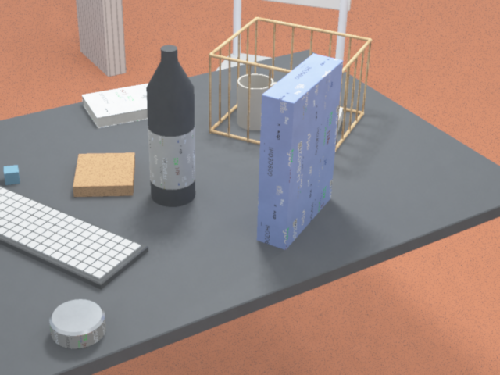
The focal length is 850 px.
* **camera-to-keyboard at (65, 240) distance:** 1.51 metres
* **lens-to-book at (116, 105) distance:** 1.94 metres
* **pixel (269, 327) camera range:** 2.54 metres
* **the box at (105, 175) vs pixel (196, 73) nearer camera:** The box at (105, 175)
